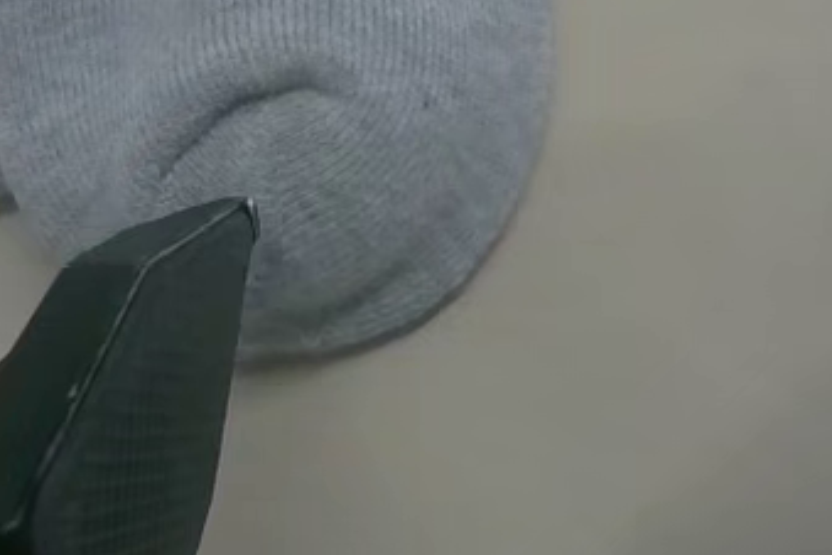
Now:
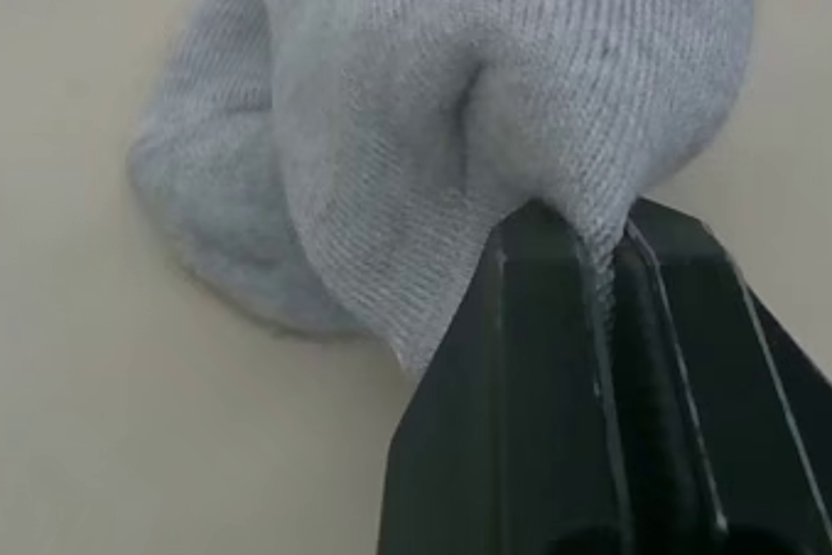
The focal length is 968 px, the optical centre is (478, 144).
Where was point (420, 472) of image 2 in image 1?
on the gripper
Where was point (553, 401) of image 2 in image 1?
on the gripper
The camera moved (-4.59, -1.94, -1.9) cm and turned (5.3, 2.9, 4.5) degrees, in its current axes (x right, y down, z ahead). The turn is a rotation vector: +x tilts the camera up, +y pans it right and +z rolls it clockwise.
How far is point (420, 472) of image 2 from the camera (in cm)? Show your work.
Match in image 1: it moves with the camera, so can't triangulate
Depth ≈ 6.4 cm
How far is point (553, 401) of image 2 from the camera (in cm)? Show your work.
Match in image 1: it moves with the camera, so can't triangulate
Depth ≈ 6.3 cm
